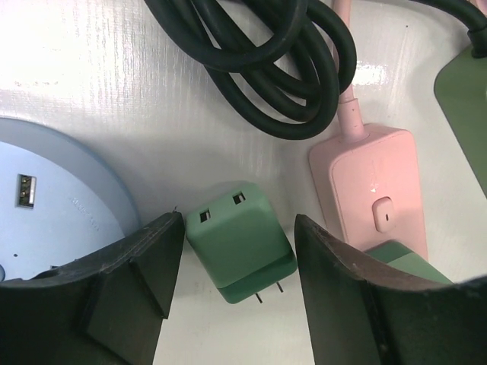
**Looking at a see-through print of this image from behind, is the green plug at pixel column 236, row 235 to the right or left of the pink power strip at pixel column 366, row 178?**
right

**Tapping the green plug on its left side as the camera sees it: will that move the green plug away from the pink power strip?**
no

**If you crop this photo from the top edge downward, is the pink power strip the last of the two to be cut away, compared with the green plug?**
no

